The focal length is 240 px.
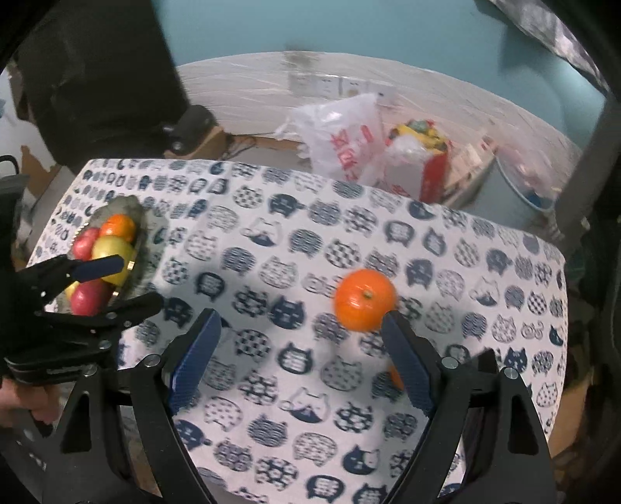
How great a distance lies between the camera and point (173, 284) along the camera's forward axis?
0.263 meters

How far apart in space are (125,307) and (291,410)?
18.7 centimetres

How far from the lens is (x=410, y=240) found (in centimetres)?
27.3

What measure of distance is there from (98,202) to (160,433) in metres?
0.594

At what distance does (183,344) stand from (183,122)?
3.216ft

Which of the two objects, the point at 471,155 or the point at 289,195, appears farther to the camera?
the point at 471,155

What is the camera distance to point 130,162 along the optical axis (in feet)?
1.349

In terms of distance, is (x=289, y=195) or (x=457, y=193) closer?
(x=289, y=195)

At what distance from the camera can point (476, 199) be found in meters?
0.626

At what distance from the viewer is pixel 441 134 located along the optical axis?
551mm

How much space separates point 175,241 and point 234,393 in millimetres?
206

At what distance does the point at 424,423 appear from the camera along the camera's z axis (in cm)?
18.4

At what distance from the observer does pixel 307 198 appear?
311 millimetres

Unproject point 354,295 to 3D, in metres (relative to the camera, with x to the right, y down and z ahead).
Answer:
(0.050, 0.041, 0.214)

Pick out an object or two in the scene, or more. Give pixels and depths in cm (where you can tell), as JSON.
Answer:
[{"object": "large orange", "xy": [365, 301], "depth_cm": 20.9}, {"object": "dark chair", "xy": [97, 78]}, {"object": "small orange", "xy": [396, 376]}]

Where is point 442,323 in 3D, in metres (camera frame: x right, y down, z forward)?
(0.165, 0.084, 0.234)

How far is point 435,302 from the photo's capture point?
246mm

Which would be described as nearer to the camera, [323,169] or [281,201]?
[281,201]
